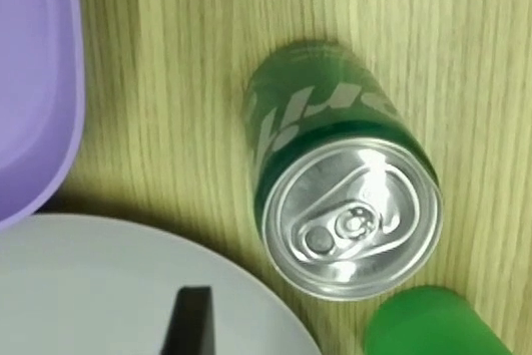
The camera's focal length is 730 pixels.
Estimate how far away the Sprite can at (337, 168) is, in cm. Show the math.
True size ≈ 4.9 cm
Opposite edges: (256, 182), (425, 155)
Apparent size = √((425 − 256)² + (182 − 155)²) = 171 px
Depth = focal length × true size ÷ apparent size = 730 × 4.9 ÷ 171 = 20.9 cm
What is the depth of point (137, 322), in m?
0.347
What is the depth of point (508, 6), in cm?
29.2
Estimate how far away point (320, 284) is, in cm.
22.0
